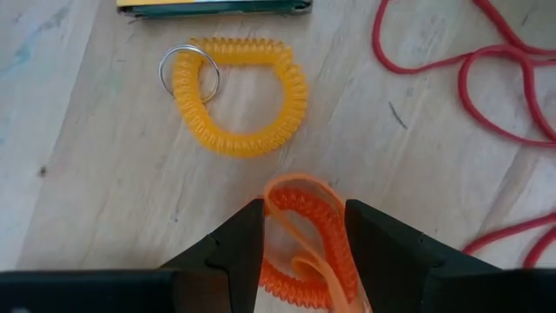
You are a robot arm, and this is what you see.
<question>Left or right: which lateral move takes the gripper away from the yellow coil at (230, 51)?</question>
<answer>right</answer>
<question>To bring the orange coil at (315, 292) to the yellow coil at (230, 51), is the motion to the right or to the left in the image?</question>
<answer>left</answer>
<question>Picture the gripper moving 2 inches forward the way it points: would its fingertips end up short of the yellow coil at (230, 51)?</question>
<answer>nope</answer>
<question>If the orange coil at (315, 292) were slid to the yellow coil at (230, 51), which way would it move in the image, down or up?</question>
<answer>up</answer>
